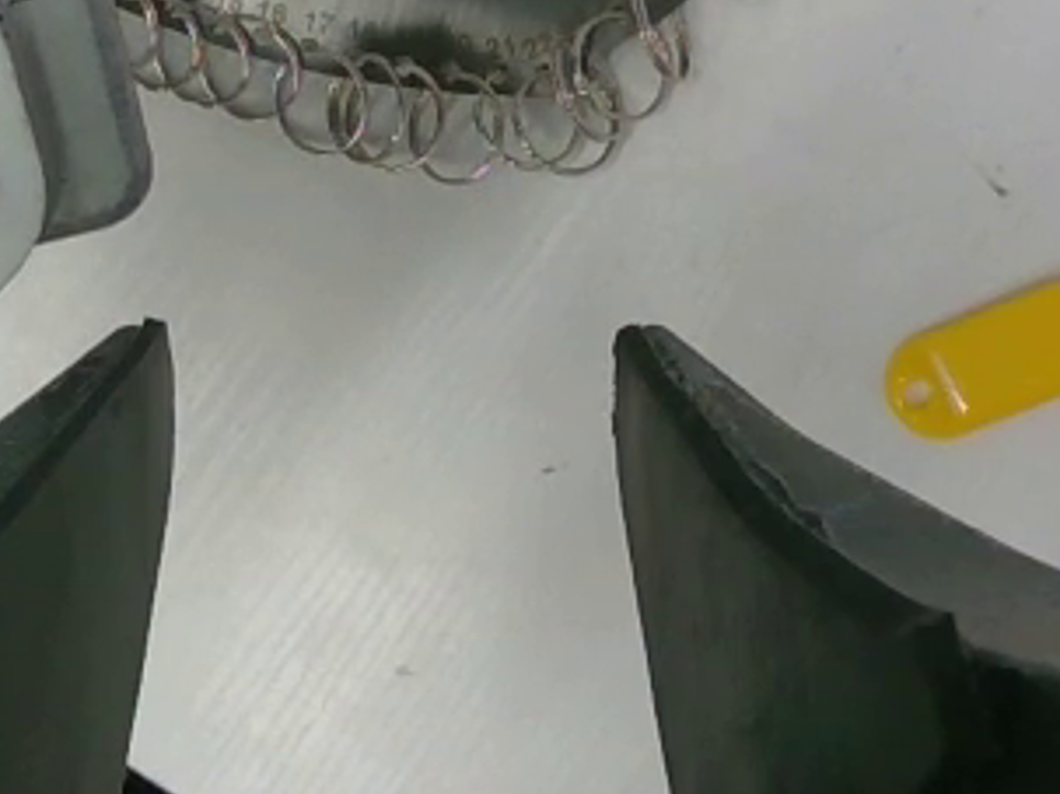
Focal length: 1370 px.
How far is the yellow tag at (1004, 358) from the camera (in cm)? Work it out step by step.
Real size ≈ 2.2 cm
Edges: (986, 310), (1025, 411)
Apparent size = sqrt((1025 - 986)^2 + (411 - 310)^2) = 108 px
Distance from the camera = focal length * real size / apparent size = 1370 * 2.2 / 108 = 27.9 cm
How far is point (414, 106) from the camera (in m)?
0.28
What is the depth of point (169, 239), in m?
0.29
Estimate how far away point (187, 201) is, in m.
0.28
